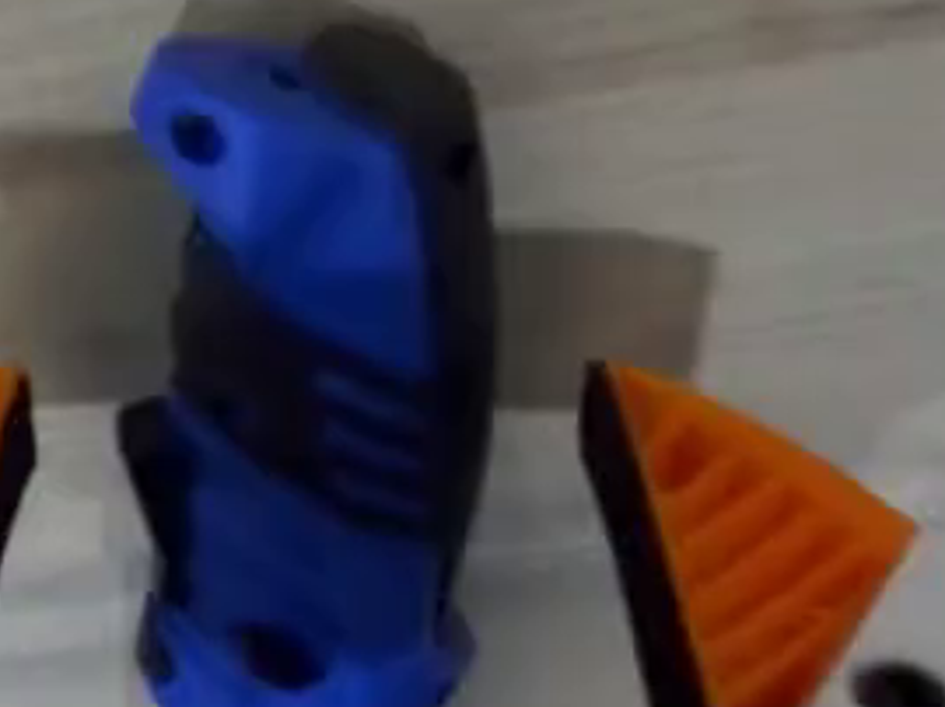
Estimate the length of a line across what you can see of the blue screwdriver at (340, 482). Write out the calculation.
Real span ≈ 5.2 cm
Edge pixels: (132, 473), (478, 488)
Apparent span = sqrt((478 - 132)^2 + (488 - 473)^2) = 346 px
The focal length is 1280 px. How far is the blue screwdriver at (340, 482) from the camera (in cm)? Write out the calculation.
Distance from the camera = focal length * real span / apparent span = 1280 * 5.2 / 346 = 19.2 cm
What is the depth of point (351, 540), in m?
0.19
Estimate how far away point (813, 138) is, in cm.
19.5
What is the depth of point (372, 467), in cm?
18.0
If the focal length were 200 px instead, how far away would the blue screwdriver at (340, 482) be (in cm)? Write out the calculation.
Distance from the camera = focal length * real span / apparent span = 200 * 5.2 / 346 = 3.0 cm
